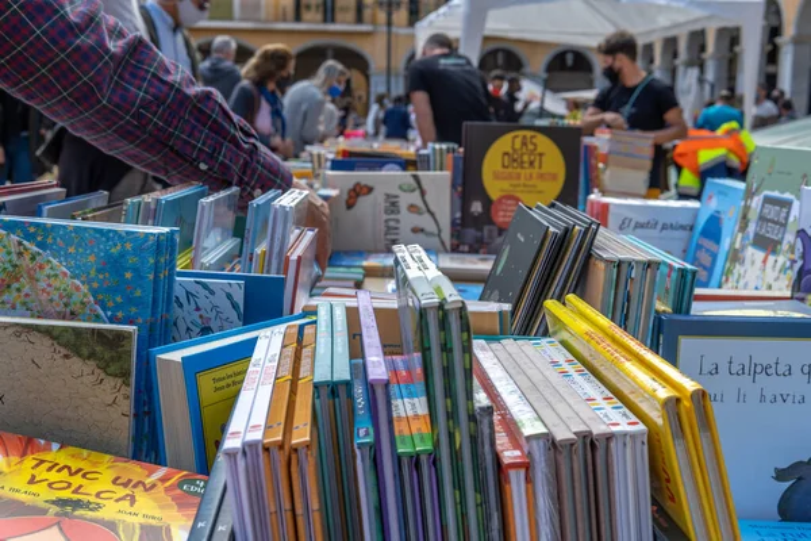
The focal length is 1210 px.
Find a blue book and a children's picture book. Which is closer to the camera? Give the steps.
Blue book: at (195, 378), depth ≈ 157.0 cm
Children's picture book: at (768, 222), depth ≈ 232.0 cm
Comparison: 157.0 < 232.0
Answer: blue book
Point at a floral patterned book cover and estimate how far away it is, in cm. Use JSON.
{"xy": [206, 307], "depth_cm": 173.9}
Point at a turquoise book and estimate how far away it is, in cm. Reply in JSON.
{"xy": [715, 230], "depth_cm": 255.5}
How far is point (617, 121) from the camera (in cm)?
378.7
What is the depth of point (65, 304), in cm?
162.8
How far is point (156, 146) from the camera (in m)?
1.92
